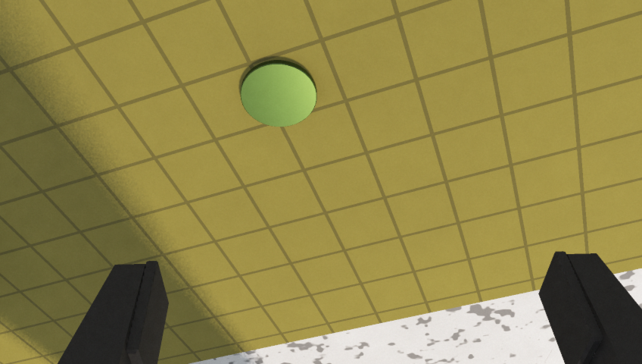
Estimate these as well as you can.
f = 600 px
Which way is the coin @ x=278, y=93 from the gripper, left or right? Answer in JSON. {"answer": "left"}
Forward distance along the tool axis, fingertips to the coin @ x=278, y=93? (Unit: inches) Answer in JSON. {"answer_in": 2.5}
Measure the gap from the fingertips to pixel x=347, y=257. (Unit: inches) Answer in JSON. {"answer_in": 3.8}
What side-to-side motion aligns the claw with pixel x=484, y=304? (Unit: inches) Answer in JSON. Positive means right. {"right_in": 2.3}
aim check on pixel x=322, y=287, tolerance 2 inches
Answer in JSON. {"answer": false}
